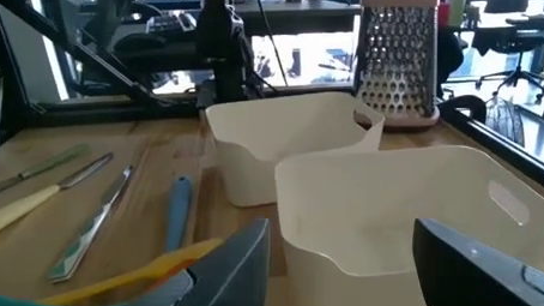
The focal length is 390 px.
Checking: how far is the spot at (181,33) from my camera right now in cm? A rough figure will do. Return JSON.
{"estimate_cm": 110}
Could you work out the distance between the spot at (368,89) and the spot at (488,273) in cm? A rough figure will do. Return JSON.
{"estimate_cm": 57}
Find the depth of the spot at (368,89). I need it in cm. A rough figure will do. Return JSON.
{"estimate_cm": 61}
Quick one: depth of the spot at (251,220) in cm? A rough figure will do. Return JSON.
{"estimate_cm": 41}
What is the distance between the spot at (181,33) and the spot at (327,157), measured point to point in cm? A rough figure will do. Return JSON.
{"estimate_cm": 84}
Say the depth of the spot at (31,189). I need it in cm. A rough figure will do. Return JSON.
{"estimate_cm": 50}
Depth ordering question: the spot at (327,157) in front of the spot at (488,273) relative to the camera? Return JSON.
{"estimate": false}
What's the camera's distance to the spot at (496,73) in cm? A rough figure will do. Return JSON.
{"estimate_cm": 331}
